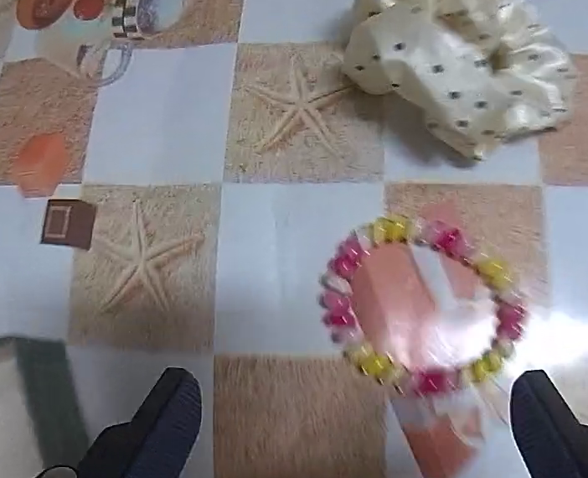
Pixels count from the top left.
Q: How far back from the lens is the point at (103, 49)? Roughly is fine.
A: 9 inches
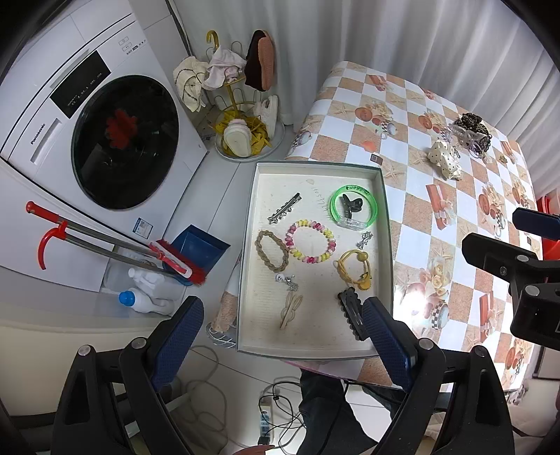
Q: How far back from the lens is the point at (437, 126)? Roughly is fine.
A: 16 inches
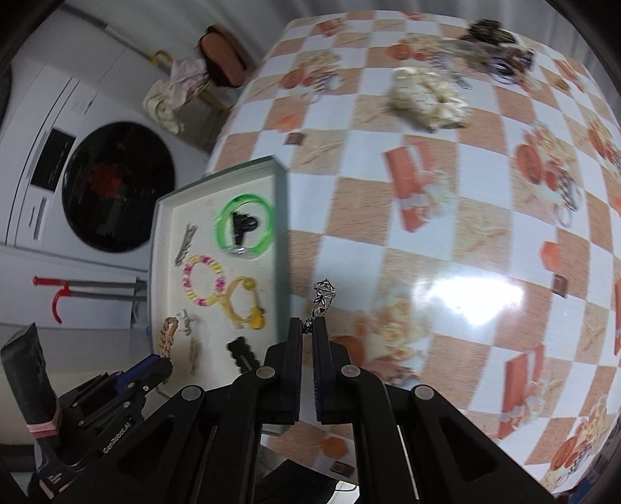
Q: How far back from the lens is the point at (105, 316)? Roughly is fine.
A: 26 inches
